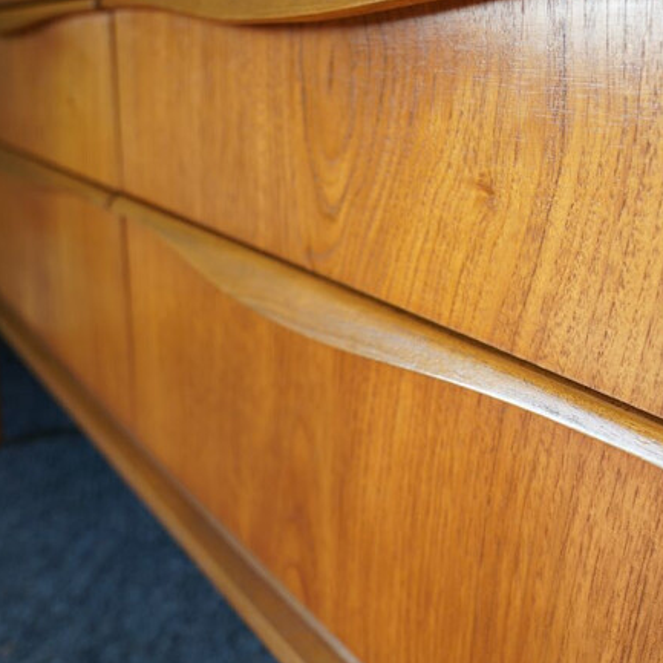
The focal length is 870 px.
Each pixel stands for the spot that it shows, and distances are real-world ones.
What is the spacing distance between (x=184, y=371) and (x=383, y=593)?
19 centimetres

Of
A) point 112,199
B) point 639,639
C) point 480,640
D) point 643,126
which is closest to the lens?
point 643,126

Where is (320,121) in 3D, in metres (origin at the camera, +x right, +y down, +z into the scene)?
(0.00, -0.09, 0.35)

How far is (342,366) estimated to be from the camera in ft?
1.20

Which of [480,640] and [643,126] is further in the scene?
[480,640]

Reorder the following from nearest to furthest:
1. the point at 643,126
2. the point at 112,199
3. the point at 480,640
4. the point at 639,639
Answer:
1. the point at 643,126
2. the point at 639,639
3. the point at 480,640
4. the point at 112,199

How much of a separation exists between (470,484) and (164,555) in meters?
0.64

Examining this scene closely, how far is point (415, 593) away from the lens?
1.18 feet

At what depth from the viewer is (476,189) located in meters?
0.28

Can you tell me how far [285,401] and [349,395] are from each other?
0.19 ft

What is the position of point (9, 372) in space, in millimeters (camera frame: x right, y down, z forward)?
(-495, 62, 1371)

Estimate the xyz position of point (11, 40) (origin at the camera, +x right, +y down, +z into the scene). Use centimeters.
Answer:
(-26, -23, 69)

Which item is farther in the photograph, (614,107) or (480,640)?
(480,640)

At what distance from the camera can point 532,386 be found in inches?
11.0

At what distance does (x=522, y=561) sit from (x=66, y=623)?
607 millimetres

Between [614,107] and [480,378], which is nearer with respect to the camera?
[614,107]

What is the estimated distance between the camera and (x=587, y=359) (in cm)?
25

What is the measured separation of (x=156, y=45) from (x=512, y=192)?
10.6 inches

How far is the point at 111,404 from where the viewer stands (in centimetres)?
65

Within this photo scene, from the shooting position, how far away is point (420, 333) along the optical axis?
325mm

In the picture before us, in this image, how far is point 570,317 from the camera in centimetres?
26

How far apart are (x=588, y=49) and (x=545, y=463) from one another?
5.0 inches

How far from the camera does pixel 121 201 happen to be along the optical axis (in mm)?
546
